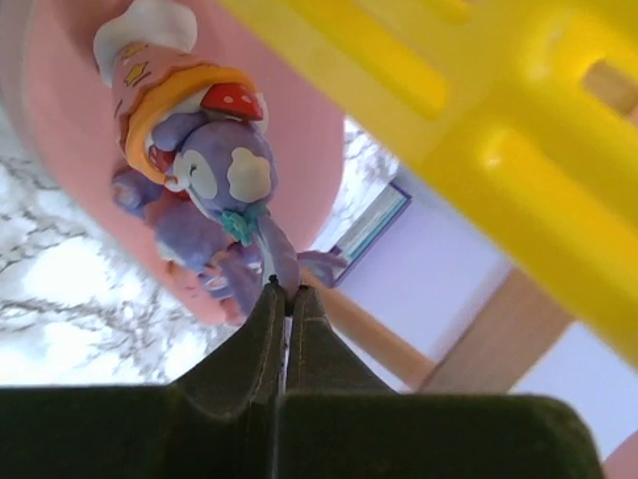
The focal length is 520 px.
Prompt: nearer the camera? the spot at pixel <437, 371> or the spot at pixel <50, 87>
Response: The spot at pixel <437, 371>

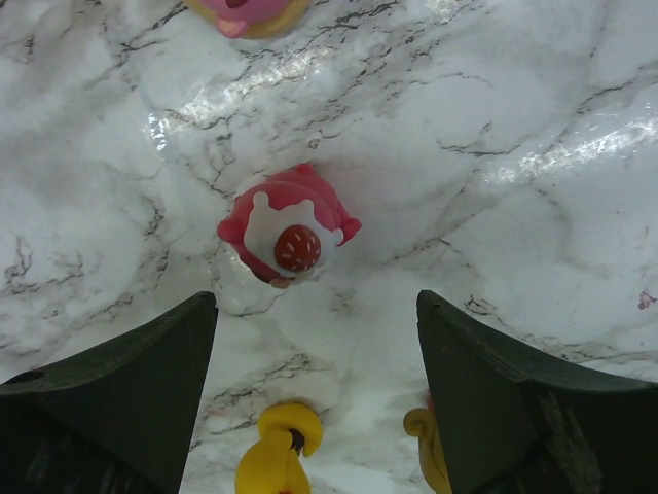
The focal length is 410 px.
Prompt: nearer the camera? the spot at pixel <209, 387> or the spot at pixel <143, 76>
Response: The spot at pixel <143, 76>

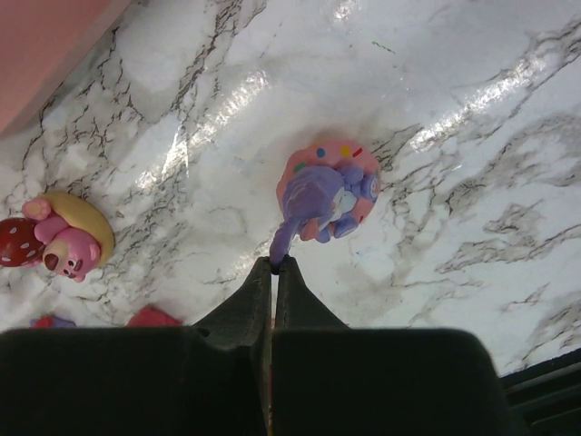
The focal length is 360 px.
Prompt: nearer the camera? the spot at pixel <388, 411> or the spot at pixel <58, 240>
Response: The spot at pixel <388, 411>

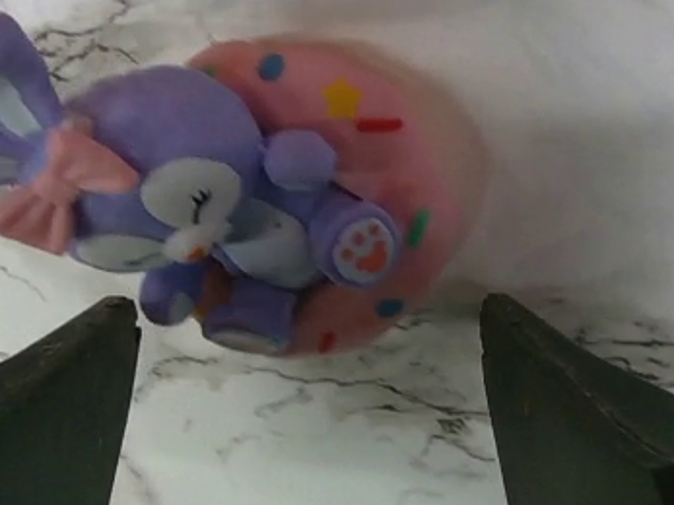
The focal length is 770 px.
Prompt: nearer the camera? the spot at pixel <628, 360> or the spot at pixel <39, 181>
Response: The spot at pixel <39, 181>

